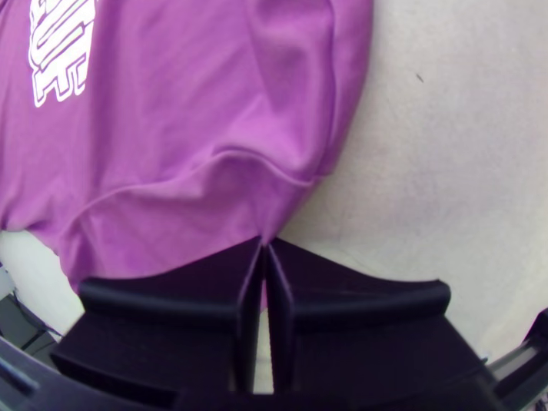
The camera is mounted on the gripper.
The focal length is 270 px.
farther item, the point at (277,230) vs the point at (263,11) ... point at (277,230)
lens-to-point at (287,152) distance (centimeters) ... 9.1
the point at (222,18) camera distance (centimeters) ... 8.2
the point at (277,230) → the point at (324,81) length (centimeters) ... 6.0
